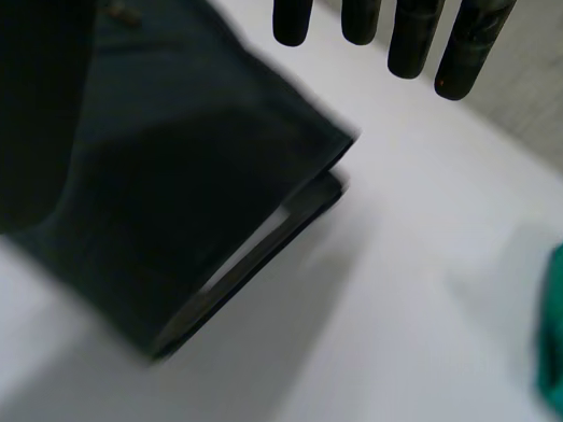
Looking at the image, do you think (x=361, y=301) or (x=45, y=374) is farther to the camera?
(x=361, y=301)

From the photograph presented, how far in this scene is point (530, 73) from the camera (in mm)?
529

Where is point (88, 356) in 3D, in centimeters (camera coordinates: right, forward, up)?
(-7.4, 16.4, -5.6)

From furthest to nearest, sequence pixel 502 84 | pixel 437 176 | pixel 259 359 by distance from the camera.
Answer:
pixel 502 84, pixel 437 176, pixel 259 359

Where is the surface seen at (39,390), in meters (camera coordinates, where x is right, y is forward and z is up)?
(-0.085, 0.148, -0.063)

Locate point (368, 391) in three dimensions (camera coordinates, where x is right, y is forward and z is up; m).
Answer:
(0.044, 0.218, -0.091)

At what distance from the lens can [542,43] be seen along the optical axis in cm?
51.1

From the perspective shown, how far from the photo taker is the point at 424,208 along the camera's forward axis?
0.387 meters

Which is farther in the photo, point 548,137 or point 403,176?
point 548,137

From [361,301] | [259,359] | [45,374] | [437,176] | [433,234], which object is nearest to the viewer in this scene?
[45,374]

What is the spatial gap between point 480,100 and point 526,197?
14.2cm

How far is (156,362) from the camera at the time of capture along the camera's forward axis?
0.574ft

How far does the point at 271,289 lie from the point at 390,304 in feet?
0.281

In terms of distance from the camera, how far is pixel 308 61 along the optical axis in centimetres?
50.3

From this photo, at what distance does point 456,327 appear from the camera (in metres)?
0.289

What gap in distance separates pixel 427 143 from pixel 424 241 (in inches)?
8.13

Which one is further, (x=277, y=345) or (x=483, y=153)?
(x=483, y=153)

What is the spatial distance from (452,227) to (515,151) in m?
0.266

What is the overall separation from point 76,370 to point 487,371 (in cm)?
24.0

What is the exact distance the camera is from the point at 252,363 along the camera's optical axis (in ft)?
0.643

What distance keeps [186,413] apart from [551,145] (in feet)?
1.881

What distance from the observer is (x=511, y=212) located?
19.36 inches

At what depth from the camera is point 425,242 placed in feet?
1.130
